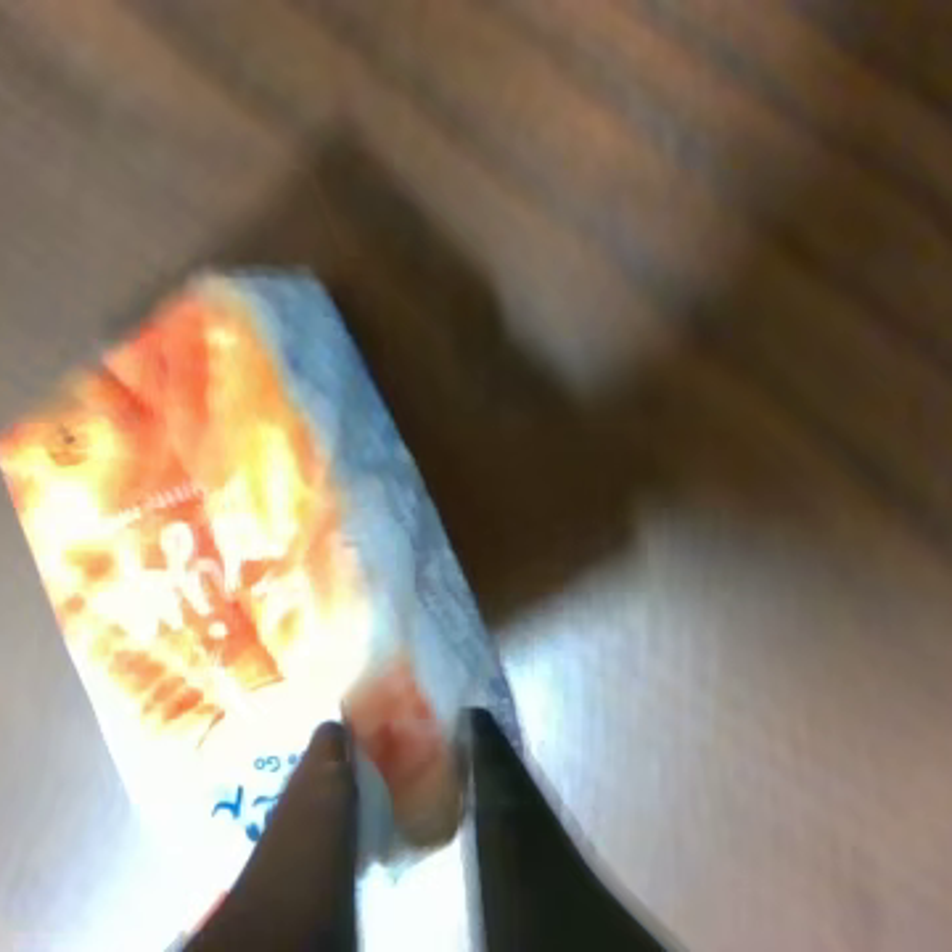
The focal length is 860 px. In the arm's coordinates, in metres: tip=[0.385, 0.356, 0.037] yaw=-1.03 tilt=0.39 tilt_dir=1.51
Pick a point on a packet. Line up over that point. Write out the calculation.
Packet: pixel (249, 567)
Spot straight below the gripper: (384, 787)
Error right in the picture ≈ -0.020 m
Error up in the picture ≈ 0.020 m
Picture right, in the arm's axes = (cos(yaw), sin(yaw)) = (cos(-1.03), sin(-1.03)) = (0.515, -0.857)
Picture up, in the arm's axes = (-sin(yaw), cos(yaw)) = (0.857, 0.515)
Move = error right × picture right + error up × picture up = -0.020 × (0.515, -0.857) + 0.020 × (0.857, 0.515) = (0.007, 0.027) m
Goal = tip + move = (0.385, 0.356) + (0.007, 0.027) = (0.392, 0.383) m
Length of the move = √(0.007² + 0.027²) = 0.028 m
Lined up to begin with (within 0.02 m)? 0.028 ≥ 0.02, so no
